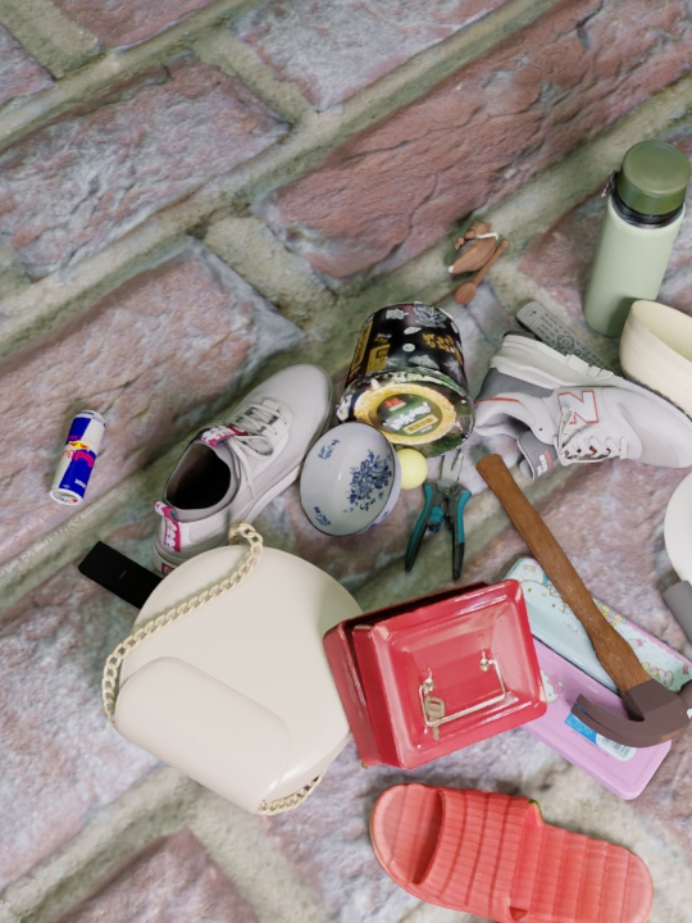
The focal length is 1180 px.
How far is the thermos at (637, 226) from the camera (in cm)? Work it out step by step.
Edges: (657, 140), (616, 336)
Physical size across the line of sight ≈ 20.3 cm
Size in pixels = √((657 − 616)² + (336 − 140)²) = 200 px
Distance from the camera = focal length × physical size ÷ size in pixels = 1180 × 20.3 ÷ 200 = 119.8 cm
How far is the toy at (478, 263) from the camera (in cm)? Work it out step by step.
Edges: (500, 234), (454, 301)
Physical size across the line of sight ≈ 8.9 cm
Size in pixels = √((500 − 454)² + (301 − 234)²) = 81 px
Distance from the camera = focal length × physical size ÷ size in pixels = 1180 × 8.9 ÷ 81 = 129.7 cm
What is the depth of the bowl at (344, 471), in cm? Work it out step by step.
Edges: (351, 421), (351, 534)
Physical size across the line of sight ≈ 11.0 cm
Size in pixels = 534 − 421 = 113 px
Distance from the camera = focal length × physical size ÷ size in pixels = 1180 × 11.0 ÷ 113 = 114.9 cm
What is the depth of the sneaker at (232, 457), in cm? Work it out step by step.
Edges: (155, 548), (330, 378)
Physical size across the line of sight ≈ 23.4 cm
Size in pixels = √((330 − 155)² + (548 − 378)²) = 244 px
Distance from the camera = focal length × physical size ÷ size in pixels = 1180 × 23.4 ÷ 244 = 113.2 cm
